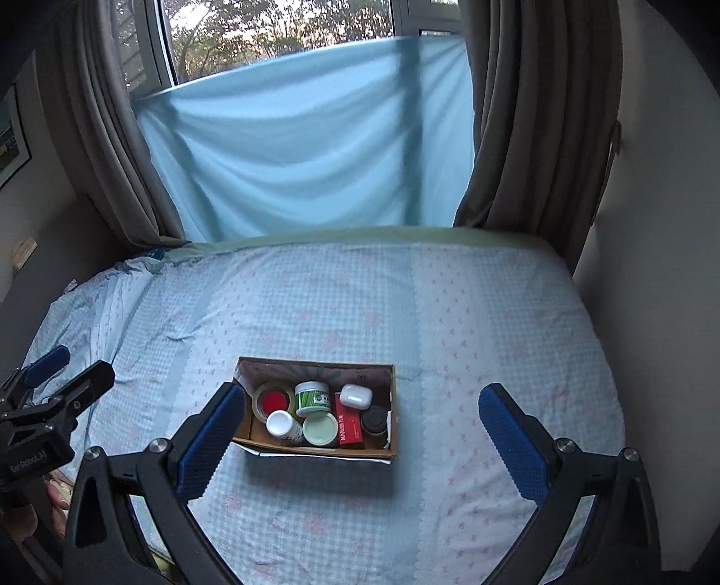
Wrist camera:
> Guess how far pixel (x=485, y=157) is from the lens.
65.1cm
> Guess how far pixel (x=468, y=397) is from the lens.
52.5cm
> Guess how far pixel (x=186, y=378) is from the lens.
61.0cm
